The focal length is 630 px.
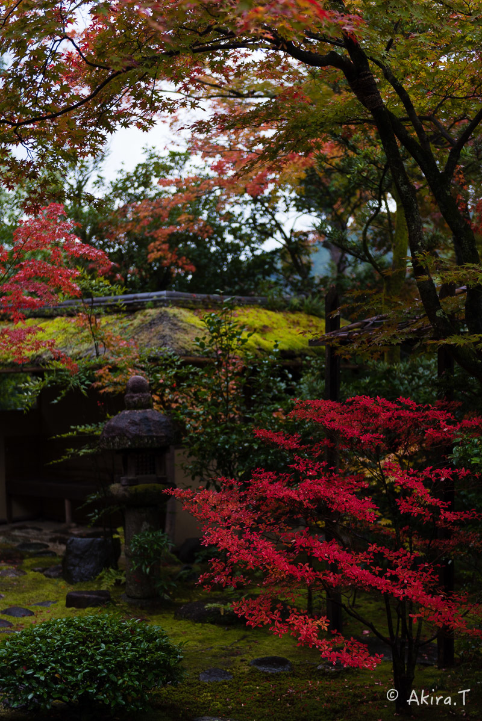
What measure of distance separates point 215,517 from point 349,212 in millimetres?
10766

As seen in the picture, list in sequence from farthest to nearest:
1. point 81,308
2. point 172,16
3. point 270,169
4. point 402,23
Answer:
point 81,308 → point 270,169 → point 402,23 → point 172,16

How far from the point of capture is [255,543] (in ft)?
13.5

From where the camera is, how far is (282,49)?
408cm

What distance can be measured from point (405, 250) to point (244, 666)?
6.52 meters

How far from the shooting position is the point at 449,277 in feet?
13.6

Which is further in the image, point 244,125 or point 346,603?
point 346,603

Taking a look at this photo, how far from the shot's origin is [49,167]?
4625mm

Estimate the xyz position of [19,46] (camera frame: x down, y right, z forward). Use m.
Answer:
(-1.90, -1.34, 3.82)

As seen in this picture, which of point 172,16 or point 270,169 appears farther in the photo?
point 270,169

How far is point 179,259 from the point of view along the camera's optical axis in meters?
15.2

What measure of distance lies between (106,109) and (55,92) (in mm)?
388

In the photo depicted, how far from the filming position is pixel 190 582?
26.1ft

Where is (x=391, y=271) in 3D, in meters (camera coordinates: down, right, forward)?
(-0.74, 1.25, 5.22)

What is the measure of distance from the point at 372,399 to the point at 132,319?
5.54 m

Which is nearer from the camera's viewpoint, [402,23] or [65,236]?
[402,23]

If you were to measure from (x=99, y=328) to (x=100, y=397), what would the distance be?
8.26 ft

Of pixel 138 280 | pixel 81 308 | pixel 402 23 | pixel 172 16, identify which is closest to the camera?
pixel 172 16

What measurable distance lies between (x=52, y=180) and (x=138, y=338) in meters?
4.35

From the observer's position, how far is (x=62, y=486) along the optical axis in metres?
10.9

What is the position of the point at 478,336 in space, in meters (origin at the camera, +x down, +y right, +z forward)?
(-0.16, 1.55, 4.12)

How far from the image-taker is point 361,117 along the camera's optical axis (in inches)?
227

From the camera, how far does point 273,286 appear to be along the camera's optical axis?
1414 cm
